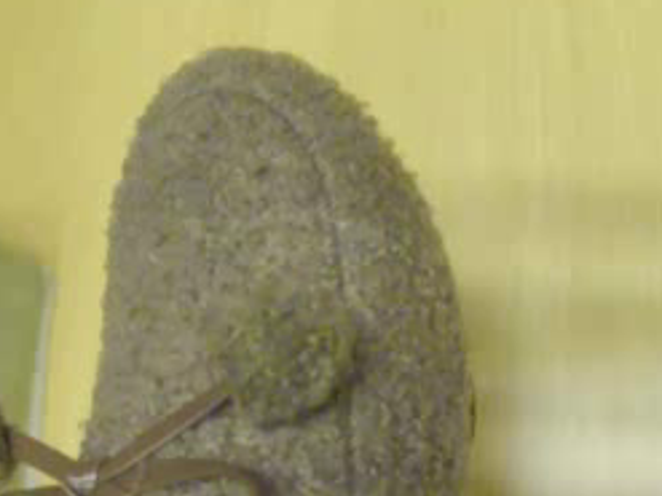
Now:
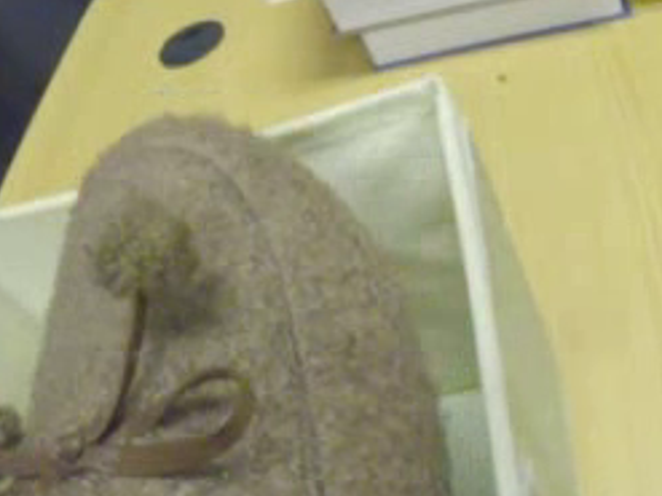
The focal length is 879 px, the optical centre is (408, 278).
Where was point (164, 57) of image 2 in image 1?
out of view
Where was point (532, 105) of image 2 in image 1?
out of view
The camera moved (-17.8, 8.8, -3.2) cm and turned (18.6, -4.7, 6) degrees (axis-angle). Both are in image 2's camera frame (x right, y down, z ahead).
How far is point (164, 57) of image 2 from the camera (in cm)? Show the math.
Same point in image 1: out of view, so can't triangulate
Estimated depth ≈ 64.5 cm
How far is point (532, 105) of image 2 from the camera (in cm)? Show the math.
Same point in image 1: out of view, so can't triangulate
Estimated depth ≈ 48.5 cm
